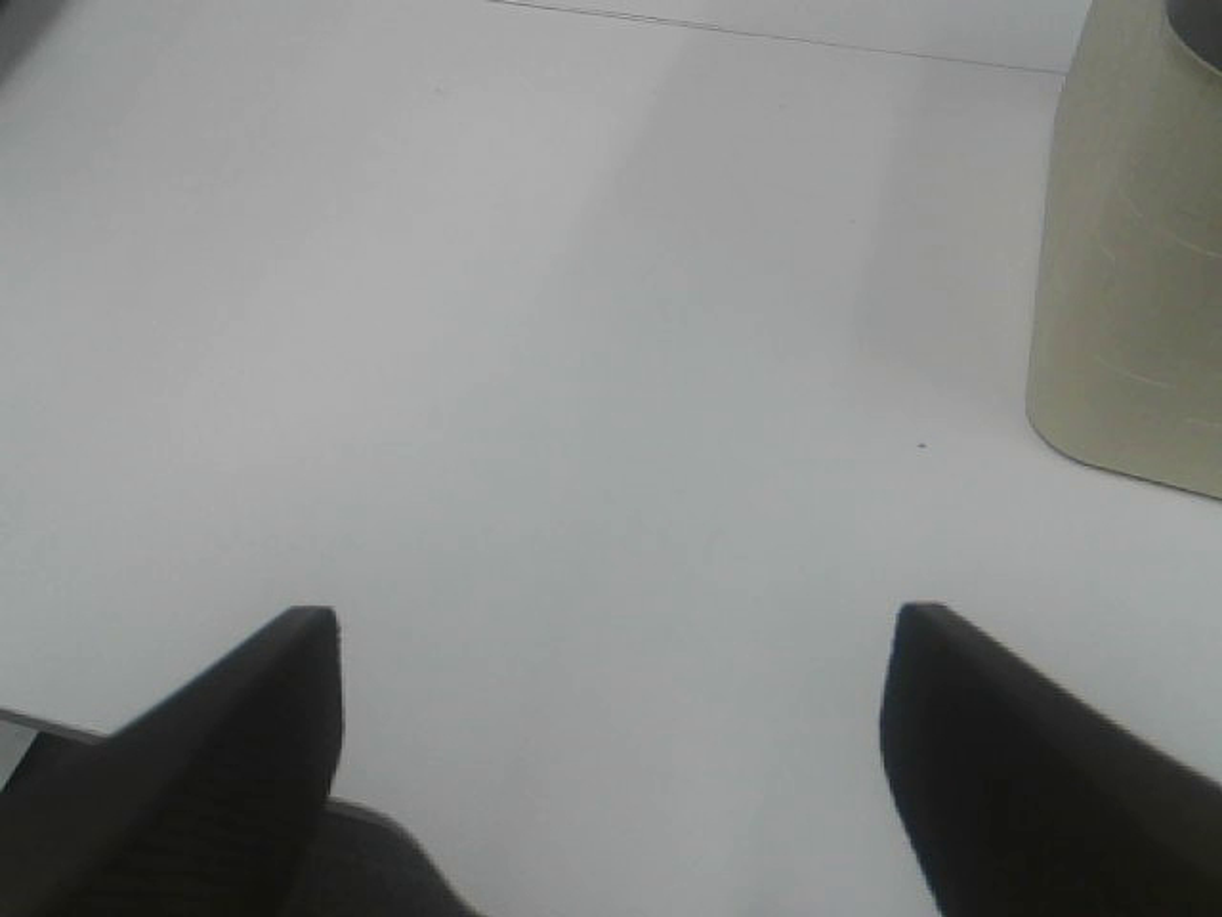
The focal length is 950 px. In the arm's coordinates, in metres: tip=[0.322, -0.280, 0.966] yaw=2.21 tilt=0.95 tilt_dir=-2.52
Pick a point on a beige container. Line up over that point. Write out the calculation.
Beige container: pixel (1137, 249)
Going straight down, the gripper lands: below the image
Gap right in the image ≈ 0.211 m
Gap up in the image ≈ 0.218 m
Image right, in the arm's axes = (cos(yaw), sin(yaw)) = (cos(2.21), sin(2.21)) = (-0.597, 0.803)
Image up, in the arm's axes = (-sin(yaw), cos(yaw)) = (-0.803, -0.597)
Move = gap right * image right + gap up * image up = 0.211 * (-0.597, 0.803) + 0.218 * (-0.803, -0.597) = (-0.301, 0.039) m
Goal = tip + move = (0.322, -0.280) + (-0.301, 0.039) = (0.021, -0.241) m
Length of the move = sqrt((-0.301)^2 + 0.039^2) = 0.304 m
Lined up already (within 0.02 m)? 0.304 >= 0.02, so no
